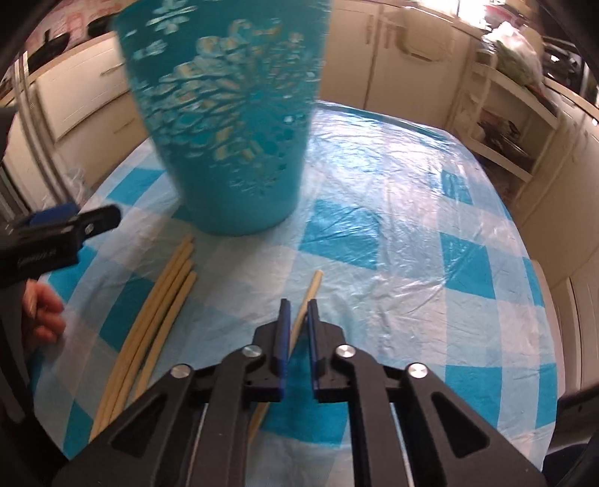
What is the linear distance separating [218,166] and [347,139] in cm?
19.6

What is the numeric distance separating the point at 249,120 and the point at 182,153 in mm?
38

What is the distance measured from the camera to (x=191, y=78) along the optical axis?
6.4cm

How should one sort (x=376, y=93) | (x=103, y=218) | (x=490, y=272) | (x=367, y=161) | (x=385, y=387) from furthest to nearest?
(x=376, y=93) → (x=367, y=161) → (x=490, y=272) → (x=103, y=218) → (x=385, y=387)

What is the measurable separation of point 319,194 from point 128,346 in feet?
0.601

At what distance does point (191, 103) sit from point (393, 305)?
153 mm

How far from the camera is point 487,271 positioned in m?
0.148

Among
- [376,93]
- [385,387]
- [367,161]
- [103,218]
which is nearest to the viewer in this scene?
[385,387]

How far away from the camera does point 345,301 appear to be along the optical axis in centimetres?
13.5

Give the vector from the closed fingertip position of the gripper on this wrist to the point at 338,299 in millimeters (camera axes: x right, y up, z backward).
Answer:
(22, 7, -6)

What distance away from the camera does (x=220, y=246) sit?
15.5 centimetres

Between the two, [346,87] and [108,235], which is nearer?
[108,235]

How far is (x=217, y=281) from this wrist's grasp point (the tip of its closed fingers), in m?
0.057

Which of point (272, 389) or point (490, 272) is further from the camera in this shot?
point (490, 272)

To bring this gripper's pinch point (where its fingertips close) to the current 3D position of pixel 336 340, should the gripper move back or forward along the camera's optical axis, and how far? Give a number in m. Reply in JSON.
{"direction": "back", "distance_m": 0.041}

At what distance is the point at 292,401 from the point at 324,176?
0.597 ft

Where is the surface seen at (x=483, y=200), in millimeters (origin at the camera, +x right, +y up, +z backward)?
(218, 60, -203)

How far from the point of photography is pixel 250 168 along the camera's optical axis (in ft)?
0.379

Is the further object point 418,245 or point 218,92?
point 418,245

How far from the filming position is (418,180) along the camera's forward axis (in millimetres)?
212

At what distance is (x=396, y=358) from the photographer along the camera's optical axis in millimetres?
113

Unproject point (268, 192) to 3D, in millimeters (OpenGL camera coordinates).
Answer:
(-19, 36, -138)

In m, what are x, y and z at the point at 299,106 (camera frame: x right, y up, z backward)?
(0.000, 0.074, -0.101)

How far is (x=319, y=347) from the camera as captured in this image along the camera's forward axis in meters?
0.083

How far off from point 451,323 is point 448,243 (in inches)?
2.84

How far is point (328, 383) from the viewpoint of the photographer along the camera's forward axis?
0.220 ft

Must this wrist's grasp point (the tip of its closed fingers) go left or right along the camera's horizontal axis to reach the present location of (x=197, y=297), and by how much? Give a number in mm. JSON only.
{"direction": "left", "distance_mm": 64}
